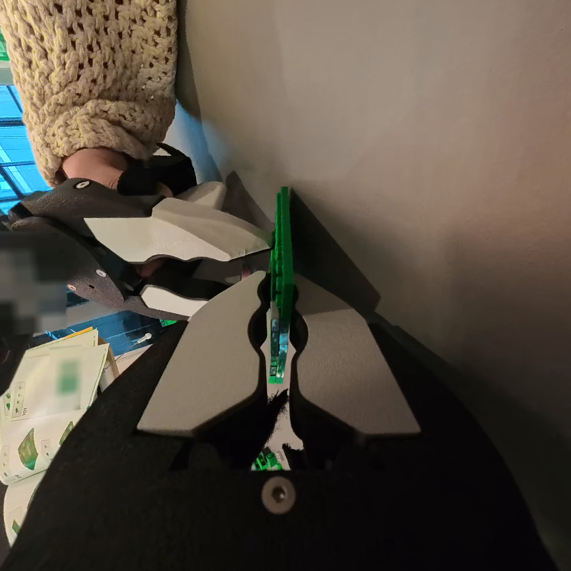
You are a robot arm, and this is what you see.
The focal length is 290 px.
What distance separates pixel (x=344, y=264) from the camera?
Approx. 4.6 in.
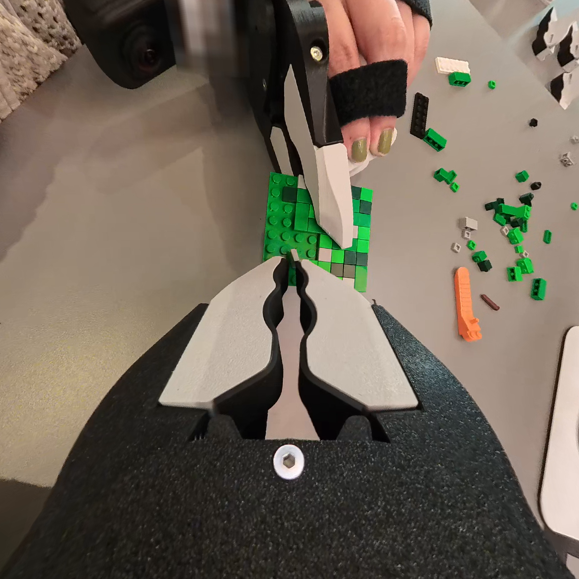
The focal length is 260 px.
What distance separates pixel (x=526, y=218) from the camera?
Approx. 11.7 in.
